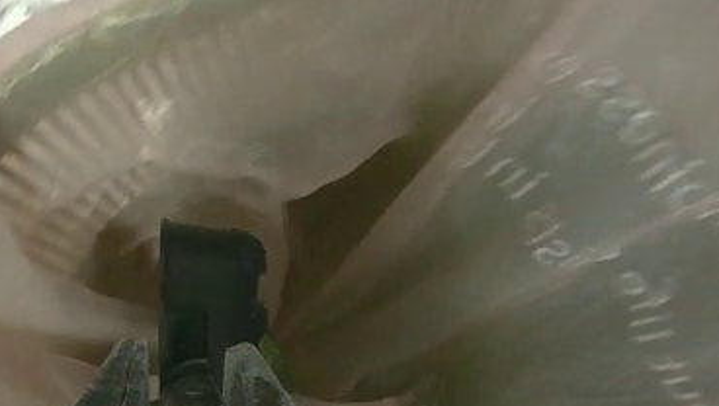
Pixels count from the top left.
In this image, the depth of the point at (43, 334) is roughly 19.7 cm.
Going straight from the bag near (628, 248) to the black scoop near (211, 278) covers 11.7 cm.
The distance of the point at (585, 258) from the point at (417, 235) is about 4.8 cm.
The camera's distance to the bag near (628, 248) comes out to 24.4 cm.
